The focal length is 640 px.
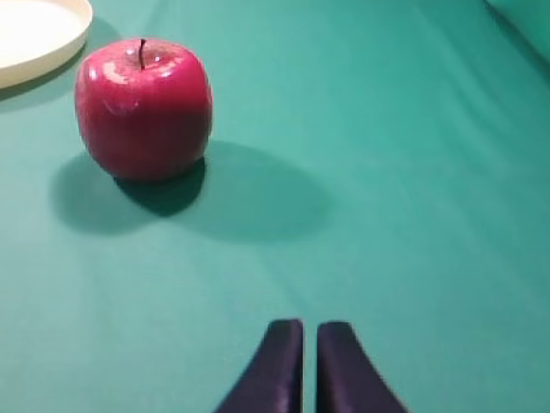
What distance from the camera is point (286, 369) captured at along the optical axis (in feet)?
0.32

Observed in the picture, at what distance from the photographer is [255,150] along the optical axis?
40.5cm

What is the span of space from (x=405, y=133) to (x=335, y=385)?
35.0 centimetres

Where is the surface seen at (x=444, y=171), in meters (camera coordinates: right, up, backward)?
(0.105, 0.022, -0.392)

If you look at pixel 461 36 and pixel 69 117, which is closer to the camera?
pixel 69 117

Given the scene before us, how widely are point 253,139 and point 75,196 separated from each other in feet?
0.38

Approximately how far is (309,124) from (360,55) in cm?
11.8

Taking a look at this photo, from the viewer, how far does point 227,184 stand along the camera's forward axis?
378 mm

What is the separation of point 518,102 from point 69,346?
347mm

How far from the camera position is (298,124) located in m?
0.43

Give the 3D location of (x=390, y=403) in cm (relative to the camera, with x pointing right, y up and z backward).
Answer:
(1.6, -2.7, -8.8)

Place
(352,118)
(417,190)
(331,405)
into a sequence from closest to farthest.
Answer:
(331,405) < (417,190) < (352,118)

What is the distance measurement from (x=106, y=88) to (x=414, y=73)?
255 millimetres

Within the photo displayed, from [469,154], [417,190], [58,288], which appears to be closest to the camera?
[58,288]

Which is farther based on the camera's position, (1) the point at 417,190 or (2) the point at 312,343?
(1) the point at 417,190

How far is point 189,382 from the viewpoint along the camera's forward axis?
0.27 m

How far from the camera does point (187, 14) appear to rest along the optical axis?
1.855 feet

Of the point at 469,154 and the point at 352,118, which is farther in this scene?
the point at 352,118

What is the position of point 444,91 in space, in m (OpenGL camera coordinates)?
(0.127, 0.086, -0.471)

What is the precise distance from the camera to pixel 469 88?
1.561 feet

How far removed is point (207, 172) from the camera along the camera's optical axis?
0.39m

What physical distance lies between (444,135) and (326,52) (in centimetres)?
14.1

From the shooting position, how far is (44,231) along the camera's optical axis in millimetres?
345
